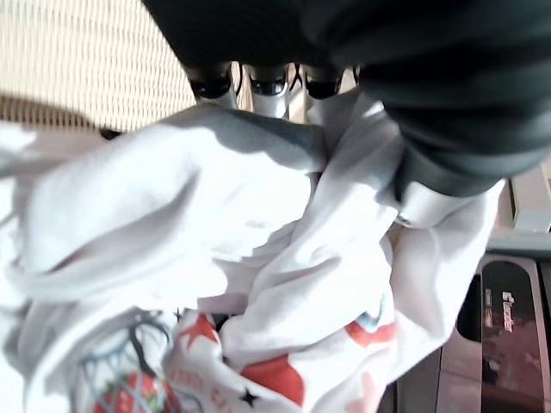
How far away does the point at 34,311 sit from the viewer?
5.58 inches

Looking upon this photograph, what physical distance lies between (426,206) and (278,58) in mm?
77

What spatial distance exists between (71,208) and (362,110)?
0.125 metres

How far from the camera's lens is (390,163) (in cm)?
10.8

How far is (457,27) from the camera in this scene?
0.050m

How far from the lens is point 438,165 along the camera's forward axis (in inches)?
3.46

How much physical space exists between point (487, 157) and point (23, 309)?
220 millimetres

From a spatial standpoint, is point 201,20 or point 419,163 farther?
point 419,163

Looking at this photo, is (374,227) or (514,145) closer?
(514,145)

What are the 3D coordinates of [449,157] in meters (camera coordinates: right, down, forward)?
(0.049, -0.019, 0.079)

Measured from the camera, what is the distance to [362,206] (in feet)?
0.347

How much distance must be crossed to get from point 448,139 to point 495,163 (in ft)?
0.045

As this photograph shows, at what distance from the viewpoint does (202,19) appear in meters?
0.065

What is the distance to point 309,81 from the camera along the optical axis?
0.116 metres

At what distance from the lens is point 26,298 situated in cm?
14.6

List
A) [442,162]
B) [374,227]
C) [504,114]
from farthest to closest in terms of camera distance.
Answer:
[374,227], [442,162], [504,114]

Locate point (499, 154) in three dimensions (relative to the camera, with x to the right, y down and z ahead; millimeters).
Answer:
(56, -17, 69)
